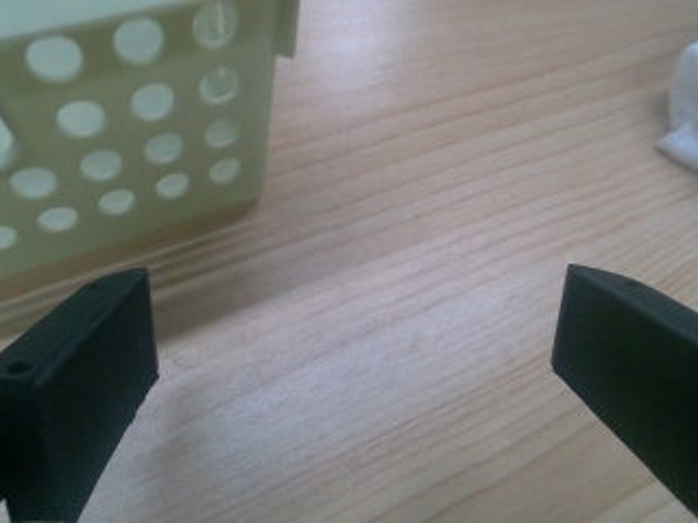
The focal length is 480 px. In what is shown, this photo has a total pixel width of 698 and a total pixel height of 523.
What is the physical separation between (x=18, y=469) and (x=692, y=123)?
0.782ft

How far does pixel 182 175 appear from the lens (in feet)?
0.410

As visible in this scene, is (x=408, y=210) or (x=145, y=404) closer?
(x=145, y=404)

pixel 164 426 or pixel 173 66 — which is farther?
pixel 164 426

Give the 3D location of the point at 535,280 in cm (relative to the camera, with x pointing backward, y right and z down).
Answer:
(-16.1, 6.0, 0.6)

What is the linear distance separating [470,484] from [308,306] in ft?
0.211

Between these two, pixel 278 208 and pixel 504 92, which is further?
pixel 504 92

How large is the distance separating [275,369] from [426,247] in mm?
64

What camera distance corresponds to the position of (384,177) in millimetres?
171

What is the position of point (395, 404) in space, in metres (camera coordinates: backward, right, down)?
(-0.132, 0.013, 0.039)

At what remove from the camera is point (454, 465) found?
0.418 feet

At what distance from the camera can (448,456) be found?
5.05 inches

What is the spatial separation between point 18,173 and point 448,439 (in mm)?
124

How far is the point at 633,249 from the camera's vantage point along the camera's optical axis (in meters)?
0.174

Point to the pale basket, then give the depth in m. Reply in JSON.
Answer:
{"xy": [62, 140], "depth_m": 0.095}

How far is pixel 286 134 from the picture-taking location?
0.570 ft

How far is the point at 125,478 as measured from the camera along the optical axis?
4.36 inches

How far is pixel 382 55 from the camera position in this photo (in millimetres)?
205
